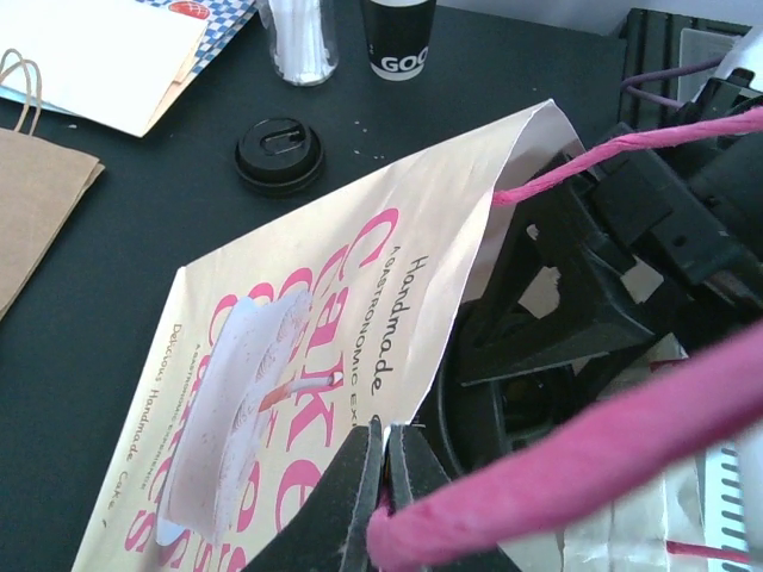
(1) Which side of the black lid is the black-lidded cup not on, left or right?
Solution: Left.
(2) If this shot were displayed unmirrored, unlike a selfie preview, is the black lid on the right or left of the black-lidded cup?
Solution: Left.
